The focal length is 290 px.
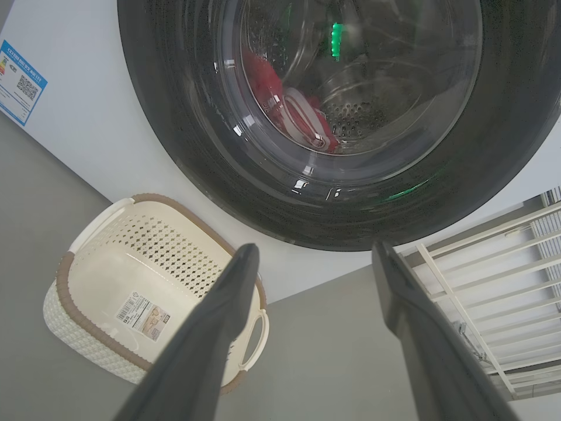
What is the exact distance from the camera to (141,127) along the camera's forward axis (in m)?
0.441

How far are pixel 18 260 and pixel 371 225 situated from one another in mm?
508

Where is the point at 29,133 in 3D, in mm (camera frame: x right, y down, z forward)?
(-400, -124, 490)

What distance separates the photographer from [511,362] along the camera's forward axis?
2062mm

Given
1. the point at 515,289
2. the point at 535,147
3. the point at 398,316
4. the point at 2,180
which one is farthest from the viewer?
the point at 515,289

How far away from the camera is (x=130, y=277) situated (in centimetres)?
53.3

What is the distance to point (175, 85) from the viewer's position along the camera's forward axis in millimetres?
360

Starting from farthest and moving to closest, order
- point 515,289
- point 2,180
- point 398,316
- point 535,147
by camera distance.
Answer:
point 515,289 → point 2,180 → point 535,147 → point 398,316

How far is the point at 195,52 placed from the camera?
0.348 m

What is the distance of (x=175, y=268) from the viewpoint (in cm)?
57.6

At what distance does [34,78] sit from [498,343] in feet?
9.117

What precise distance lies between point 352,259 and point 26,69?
574 millimetres

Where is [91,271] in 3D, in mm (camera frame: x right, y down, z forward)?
(-309, 101, 492)

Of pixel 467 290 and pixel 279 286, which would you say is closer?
pixel 279 286

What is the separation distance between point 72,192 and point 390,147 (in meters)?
0.540

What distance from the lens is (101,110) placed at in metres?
0.440

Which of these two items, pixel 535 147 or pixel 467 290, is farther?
pixel 467 290

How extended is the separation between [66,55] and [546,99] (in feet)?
1.916

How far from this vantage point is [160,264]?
57.1 centimetres

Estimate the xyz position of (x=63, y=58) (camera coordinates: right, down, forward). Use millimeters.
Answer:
(-286, -201, 406)

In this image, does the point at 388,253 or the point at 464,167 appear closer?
the point at 388,253

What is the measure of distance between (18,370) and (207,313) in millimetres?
465

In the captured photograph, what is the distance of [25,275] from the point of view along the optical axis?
42.4 cm
